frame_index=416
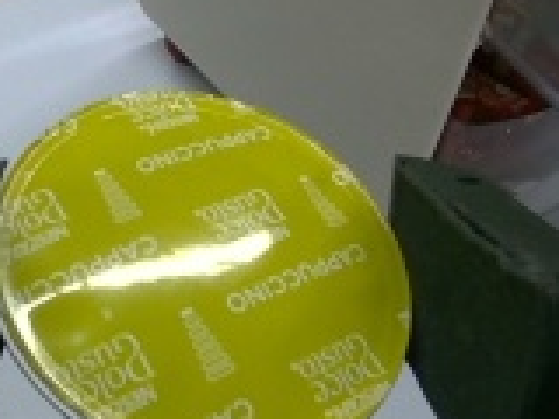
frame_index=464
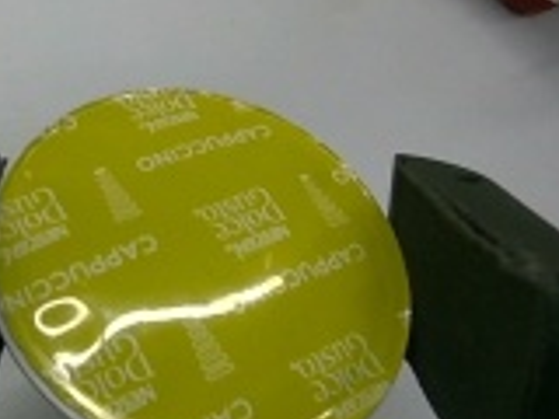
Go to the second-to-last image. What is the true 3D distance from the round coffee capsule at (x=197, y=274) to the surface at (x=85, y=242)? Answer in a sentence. The distance of the round coffee capsule at (x=197, y=274) from the surface at (x=85, y=242) is about 1.4cm.
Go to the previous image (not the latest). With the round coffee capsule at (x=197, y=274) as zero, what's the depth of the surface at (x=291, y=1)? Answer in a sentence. The surface at (x=291, y=1) sits deeper in the scene than the round coffee capsule at (x=197, y=274), by 13.3cm.
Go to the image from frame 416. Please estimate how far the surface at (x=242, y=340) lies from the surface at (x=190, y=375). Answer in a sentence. A string stretched from the surface at (x=242, y=340) to the surface at (x=190, y=375) would measure 0.7cm.
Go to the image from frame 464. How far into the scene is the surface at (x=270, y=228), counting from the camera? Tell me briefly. From the lens, the surface at (x=270, y=228) is about 9.5cm away.
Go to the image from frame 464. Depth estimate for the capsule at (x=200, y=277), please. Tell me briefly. The capsule at (x=200, y=277) is at a depth of 8.8cm.
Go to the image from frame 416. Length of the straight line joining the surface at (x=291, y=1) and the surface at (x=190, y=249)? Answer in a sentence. The distance from the surface at (x=291, y=1) to the surface at (x=190, y=249) is 14.8cm.
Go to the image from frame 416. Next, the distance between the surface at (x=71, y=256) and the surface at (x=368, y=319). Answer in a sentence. The distance of the surface at (x=71, y=256) from the surface at (x=368, y=319) is about 3.6cm.
